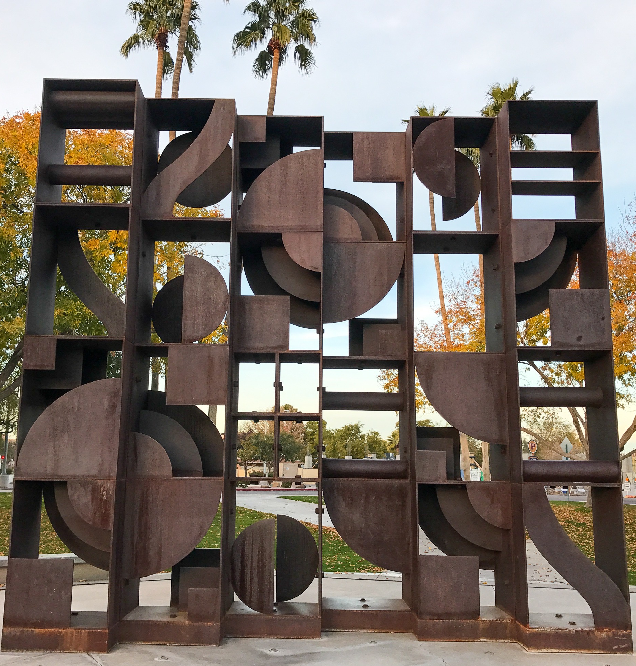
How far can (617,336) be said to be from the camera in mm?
15139

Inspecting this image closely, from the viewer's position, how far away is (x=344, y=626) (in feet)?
20.2

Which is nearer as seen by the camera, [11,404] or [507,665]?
[507,665]

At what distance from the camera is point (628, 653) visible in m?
5.71

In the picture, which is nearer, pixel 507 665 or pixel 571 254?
pixel 507 665

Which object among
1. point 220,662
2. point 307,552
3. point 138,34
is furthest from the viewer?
point 138,34

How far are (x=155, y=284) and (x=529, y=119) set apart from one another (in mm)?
10300

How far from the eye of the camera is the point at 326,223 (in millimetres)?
6860

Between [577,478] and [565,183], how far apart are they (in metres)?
2.89

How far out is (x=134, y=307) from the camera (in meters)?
6.19

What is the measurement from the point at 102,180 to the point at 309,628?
15.4ft

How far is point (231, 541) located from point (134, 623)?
1116 mm

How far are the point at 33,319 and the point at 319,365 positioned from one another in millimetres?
2725

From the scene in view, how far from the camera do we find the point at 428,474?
6.18 meters

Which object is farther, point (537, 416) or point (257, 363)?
point (537, 416)

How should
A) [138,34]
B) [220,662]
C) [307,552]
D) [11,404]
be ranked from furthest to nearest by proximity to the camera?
[11,404], [138,34], [307,552], [220,662]

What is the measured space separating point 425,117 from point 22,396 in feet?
15.5

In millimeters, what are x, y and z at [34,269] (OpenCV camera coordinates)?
(-2671, -597, 6078)

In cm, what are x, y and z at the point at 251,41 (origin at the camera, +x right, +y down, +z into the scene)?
(-183, -798, 1766)

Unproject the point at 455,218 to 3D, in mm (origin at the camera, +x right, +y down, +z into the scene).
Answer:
(1467, -1220, 6892)

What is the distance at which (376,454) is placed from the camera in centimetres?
3549

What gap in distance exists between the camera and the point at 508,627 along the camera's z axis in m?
5.94

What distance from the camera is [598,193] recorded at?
644cm
